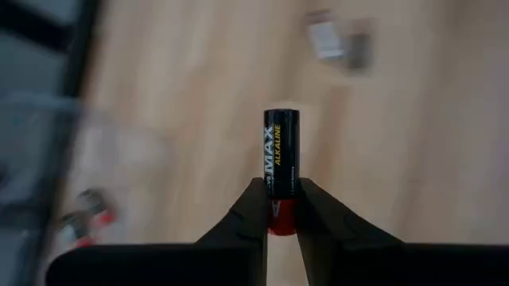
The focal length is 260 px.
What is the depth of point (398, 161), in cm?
23.3
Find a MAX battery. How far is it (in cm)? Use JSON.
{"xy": [280, 118], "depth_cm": 9.1}
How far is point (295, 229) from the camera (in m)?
0.09
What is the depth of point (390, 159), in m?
0.23
